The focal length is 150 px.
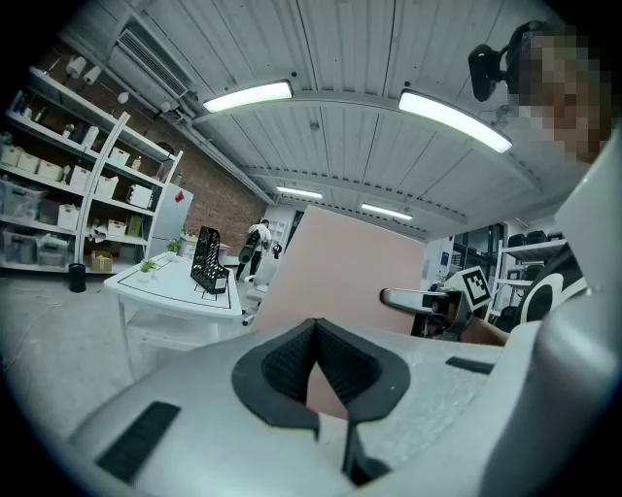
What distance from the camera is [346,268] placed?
0.22 metres

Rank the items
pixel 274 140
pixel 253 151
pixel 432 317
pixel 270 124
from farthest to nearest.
pixel 253 151 > pixel 274 140 > pixel 270 124 > pixel 432 317

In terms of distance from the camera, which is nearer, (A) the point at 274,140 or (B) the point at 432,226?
(A) the point at 274,140

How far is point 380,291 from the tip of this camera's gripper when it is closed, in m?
0.14

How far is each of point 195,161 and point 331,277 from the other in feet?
12.53

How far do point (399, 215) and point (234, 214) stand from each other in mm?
4520

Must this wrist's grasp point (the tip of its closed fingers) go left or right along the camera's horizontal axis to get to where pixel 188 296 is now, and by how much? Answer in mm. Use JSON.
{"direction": "left", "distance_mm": 577}

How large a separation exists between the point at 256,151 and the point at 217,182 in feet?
4.10

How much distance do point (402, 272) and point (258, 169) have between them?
438.3cm

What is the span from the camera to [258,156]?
3083mm

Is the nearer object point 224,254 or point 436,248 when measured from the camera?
point 224,254

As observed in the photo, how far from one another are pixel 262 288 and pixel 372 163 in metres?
2.83

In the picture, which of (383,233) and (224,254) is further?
(224,254)

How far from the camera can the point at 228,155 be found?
3.20 m

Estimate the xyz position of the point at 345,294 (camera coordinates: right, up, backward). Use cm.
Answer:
(4.9, -7.2, -21.1)

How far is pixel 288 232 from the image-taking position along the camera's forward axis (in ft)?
15.90

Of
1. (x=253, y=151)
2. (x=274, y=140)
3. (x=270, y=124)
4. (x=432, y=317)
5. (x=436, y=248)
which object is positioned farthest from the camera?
(x=436, y=248)

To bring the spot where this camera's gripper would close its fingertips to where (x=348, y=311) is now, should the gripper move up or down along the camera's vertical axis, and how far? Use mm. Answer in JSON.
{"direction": "down", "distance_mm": 42}

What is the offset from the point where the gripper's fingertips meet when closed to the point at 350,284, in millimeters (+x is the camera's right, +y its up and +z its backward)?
(48, -4, -105)

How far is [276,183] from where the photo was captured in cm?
425.6

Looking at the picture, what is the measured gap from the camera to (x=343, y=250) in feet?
0.75

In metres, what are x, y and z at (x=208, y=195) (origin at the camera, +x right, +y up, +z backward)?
(-2.525, 1.245, -3.005)

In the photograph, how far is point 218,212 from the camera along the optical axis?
11.309 ft

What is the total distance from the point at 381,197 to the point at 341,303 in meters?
3.38

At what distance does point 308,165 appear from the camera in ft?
9.94

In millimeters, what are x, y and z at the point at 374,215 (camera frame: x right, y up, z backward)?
(2052, 1068, -4622)

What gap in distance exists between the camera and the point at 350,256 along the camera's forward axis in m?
0.23
